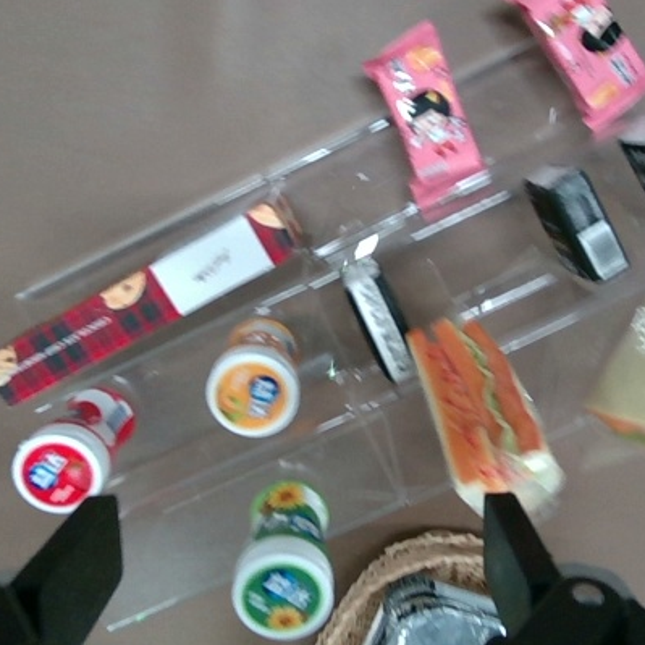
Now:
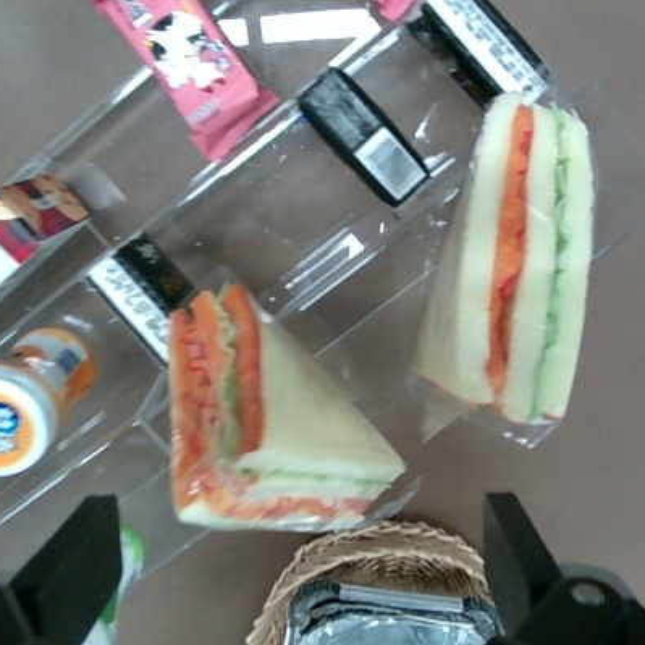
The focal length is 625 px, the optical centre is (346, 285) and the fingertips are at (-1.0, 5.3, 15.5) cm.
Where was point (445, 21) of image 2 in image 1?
out of view
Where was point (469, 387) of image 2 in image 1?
out of view
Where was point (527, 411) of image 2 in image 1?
out of view
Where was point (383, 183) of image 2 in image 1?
[594, 263]
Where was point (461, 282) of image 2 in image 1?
out of view
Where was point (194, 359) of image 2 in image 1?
[447, 373]
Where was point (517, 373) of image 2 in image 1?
out of view
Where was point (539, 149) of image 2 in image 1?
out of view
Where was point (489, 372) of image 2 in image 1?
out of view
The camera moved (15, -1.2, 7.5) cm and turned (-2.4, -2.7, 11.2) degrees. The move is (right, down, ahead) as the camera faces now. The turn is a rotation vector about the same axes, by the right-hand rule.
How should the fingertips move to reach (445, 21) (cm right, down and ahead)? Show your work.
Match in image 1: out of view, so can't triangulate
Depth ≈ 29.5 cm
Right of the camera = (x - centre x) · depth / focal length = (445 - 346) · 29.5 / 625 = 4.7 cm
Down from the camera = (y - centre y) · depth / focal length = (21 - 285) · 29.5 / 625 = -12.5 cm
From the fingertips = (right, down, depth) - fingertips = (4.7, -12.5, 29.5) - (-1.0, 5.3, 15.5) = (5.7, -17.8, 14.0) cm
Would closing now pinch that exact spot? no
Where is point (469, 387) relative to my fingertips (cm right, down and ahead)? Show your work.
Match in image 1: out of view, so can't triangulate
Depth ≈ 22.0 cm
Right of the camera = (x - centre x) · depth / focal length = (469 - 346) · 22.0 / 625 = 4.3 cm
Down from the camera = (y - centre y) · depth / focal length = (387 - 285) · 22.0 / 625 = 3.6 cm
From the fingertips = (right, down, depth) - fingertips = (4.3, 3.6, 22.0) - (-1.0, 5.3, 15.5) = (5.3, -1.7, 6.5) cm
Would closing now pinch that exact spot? no
